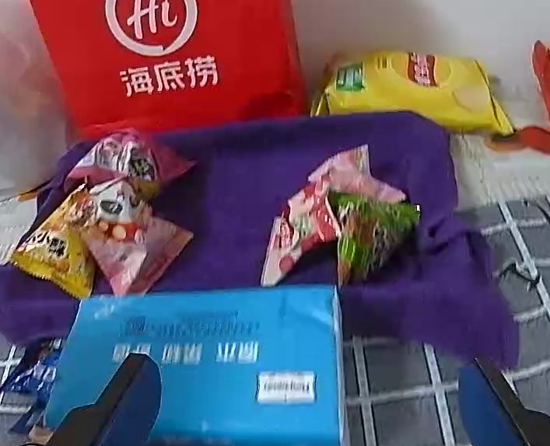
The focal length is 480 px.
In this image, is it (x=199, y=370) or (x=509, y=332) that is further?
(x=509, y=332)

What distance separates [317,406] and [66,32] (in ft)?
1.249

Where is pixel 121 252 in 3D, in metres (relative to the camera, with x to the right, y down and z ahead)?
(-0.109, 0.021, 0.328)

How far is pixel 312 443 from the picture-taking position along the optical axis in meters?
0.196

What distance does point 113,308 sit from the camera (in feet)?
0.849

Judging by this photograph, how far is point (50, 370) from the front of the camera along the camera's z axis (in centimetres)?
27.6

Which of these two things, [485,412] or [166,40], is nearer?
[485,412]

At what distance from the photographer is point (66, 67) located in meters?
0.414

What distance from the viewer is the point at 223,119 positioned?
0.435 m

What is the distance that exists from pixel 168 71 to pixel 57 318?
0.235m

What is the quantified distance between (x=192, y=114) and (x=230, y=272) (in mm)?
172

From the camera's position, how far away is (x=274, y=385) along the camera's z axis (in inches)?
8.31

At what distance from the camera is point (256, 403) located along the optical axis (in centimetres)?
20.6

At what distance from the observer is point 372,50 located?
1.650 feet

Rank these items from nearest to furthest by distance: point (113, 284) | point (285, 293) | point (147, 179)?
1. point (285, 293)
2. point (113, 284)
3. point (147, 179)

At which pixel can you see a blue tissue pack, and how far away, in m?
(205, 376), 0.219 m

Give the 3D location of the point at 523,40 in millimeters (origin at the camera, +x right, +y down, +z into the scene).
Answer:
(284, -217, 475)

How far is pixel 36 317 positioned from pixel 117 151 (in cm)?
14.9

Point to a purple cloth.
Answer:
[243, 191]
